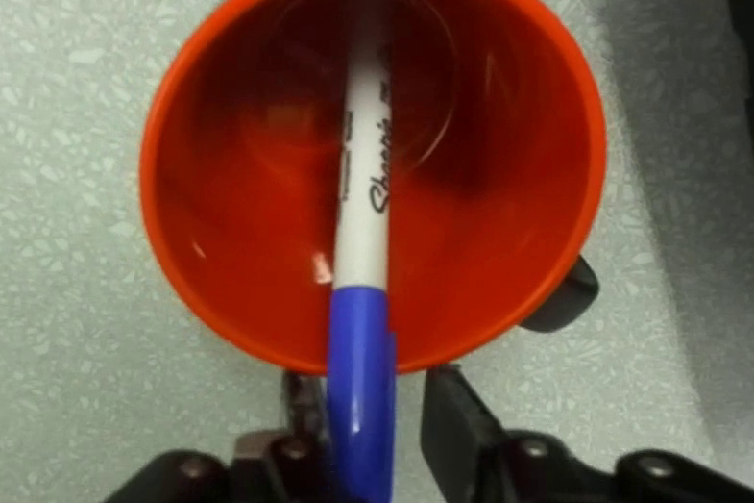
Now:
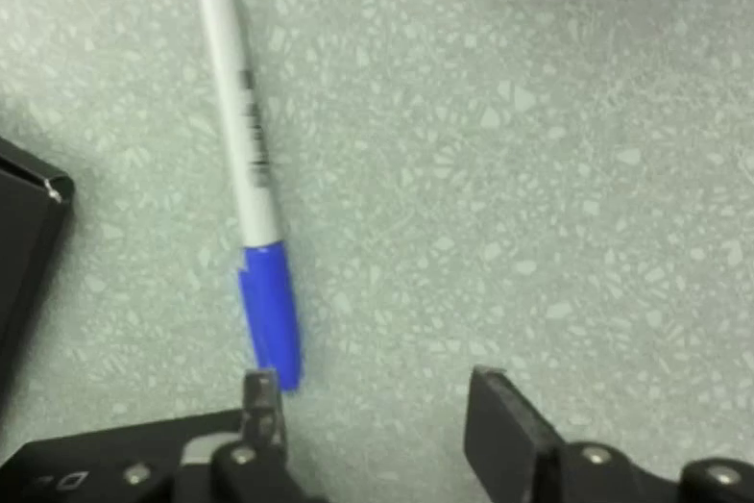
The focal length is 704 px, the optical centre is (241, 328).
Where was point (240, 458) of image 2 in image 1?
on the gripper
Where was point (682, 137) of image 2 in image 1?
hidden
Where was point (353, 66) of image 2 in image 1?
[142, 388]
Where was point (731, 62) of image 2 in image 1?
hidden
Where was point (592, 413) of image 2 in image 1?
out of view
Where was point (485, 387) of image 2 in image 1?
on the gripper
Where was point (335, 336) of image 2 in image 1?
out of view
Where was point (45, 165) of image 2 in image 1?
out of view
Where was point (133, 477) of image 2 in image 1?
on the gripper
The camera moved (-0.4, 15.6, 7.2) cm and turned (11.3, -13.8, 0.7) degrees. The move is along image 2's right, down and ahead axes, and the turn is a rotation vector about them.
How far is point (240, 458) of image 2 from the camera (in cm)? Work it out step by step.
Match in image 1: it moves with the camera, so can't triangulate
Estimated depth ≈ 12.3 cm
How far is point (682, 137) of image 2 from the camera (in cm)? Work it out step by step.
Match in image 1: hidden, so can't triangulate
Estimated depth ≈ 18.7 cm
